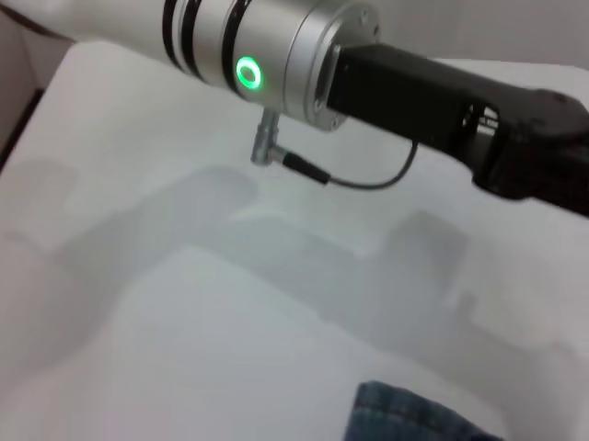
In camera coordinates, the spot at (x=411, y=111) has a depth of 24.2 centimetres.
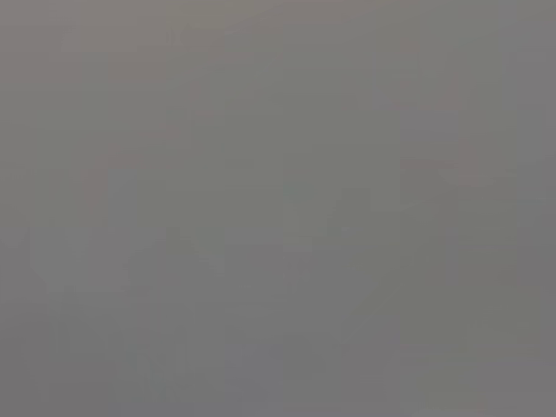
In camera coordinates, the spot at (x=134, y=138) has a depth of 11.5 centimetres.
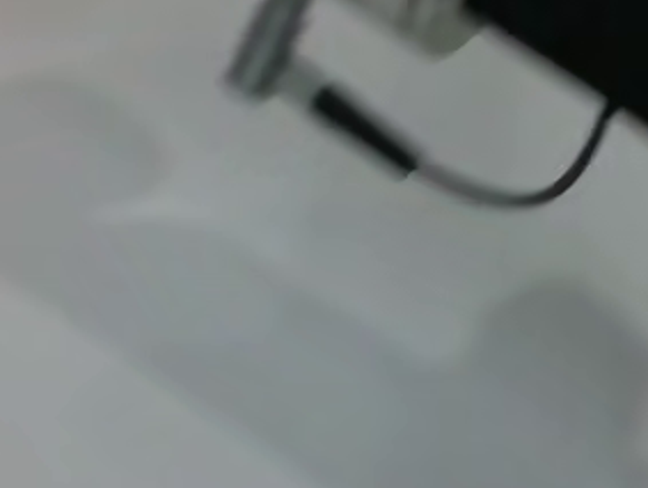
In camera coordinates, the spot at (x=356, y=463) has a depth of 38.4 centimetres.
